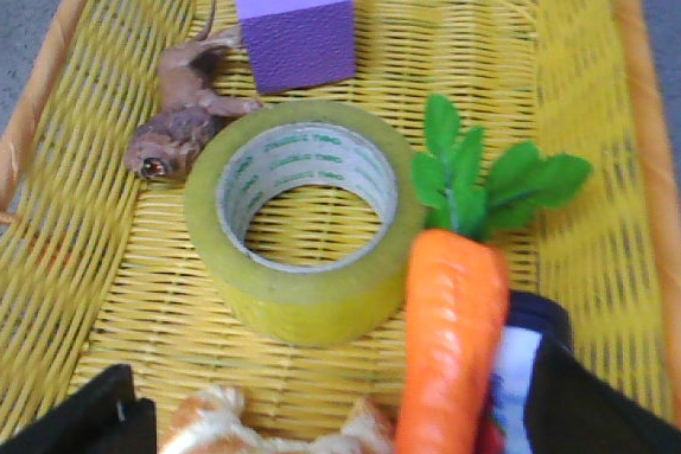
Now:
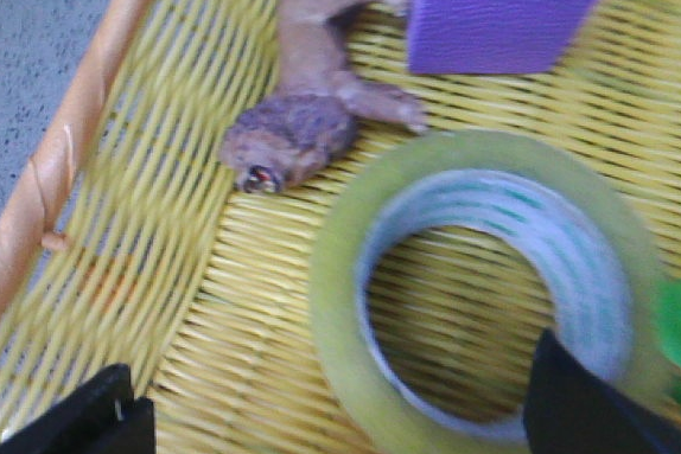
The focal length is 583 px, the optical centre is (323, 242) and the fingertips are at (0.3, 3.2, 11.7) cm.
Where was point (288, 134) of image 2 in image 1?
[169, 133]
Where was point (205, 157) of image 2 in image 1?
[116, 167]
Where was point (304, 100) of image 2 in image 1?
[177, 110]
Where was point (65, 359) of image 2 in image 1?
[21, 300]
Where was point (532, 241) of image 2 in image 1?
[352, 176]
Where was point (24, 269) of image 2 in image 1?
out of view
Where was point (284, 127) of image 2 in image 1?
[165, 130]
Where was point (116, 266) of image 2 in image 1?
[55, 239]
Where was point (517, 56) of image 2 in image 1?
[325, 67]
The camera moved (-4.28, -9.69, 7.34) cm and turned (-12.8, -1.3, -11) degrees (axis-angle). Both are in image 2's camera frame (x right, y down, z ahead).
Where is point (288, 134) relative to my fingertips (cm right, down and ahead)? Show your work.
Match in image 1: (169, 133)
Lens distortion: small
Without the rotation = (169, 133) rotated by (12.8, 1.3, 11) degrees = (210, -37)
Parallax in y = -37 - 134 = -171 px
Pixels from centre = -37 - 242 = -279 px
Depth = (focal length × move down - pixels from centre × move ahead) / parallax = (583 × (-9.69) - (-279) × 7.34) / (-171) = (-5649.27 - (-2047.86)) / (-171) = -3601.41 / (-171) = 21.1 cm
Right of the camera = (x - centre x) × depth / focal length = (288 - 323) × 21.1 / 583 = -1.3 cm
Down from the camera = (y - centre y) × depth / focal length = (134 - 242) × 21.1 / 583 = -3.9 cm
Offset = (right, down, depth) - fingertips = (-1.3, -3.9, 21.1) - (0.3, 3.2, 11.7) = (-1.6, -7.1, 9.4) cm
Between the fingers? no
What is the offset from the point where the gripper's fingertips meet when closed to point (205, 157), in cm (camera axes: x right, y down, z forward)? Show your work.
Match in image 1: (116, 167)
Lens distortion: small
Without the rotation = (116, 167) rotated by (12.8, 1.3, 11) degrees = (150, -10)
Parallax in y = -10 - 157 = -167 px
Pixels from centre = -10 - 242 = -252 px
Depth = (focal length × move down - pixels from centre × move ahead) / parallax = (583 × (-9.69) - (-252) × 7.34) / (-167) = (-5649.27 - (-1849.68)) / (-167) = -3799.59 / (-167) = 22.8 cm
Right of the camera = (x - centre x) × depth / focal length = (205 - 323) × 22.8 / 583 = -4.6 cm
Down from the camera = (y - centre y) × depth / focal length = (157 - 242) × 22.8 / 583 = -3.3 cm
Offset = (right, down, depth) - fingertips = (-4.6, -3.3, 22.8) - (0.3, 3.2, 11.7) = (-4.9, -6.5, 11.1) cm
Between the fingers? no
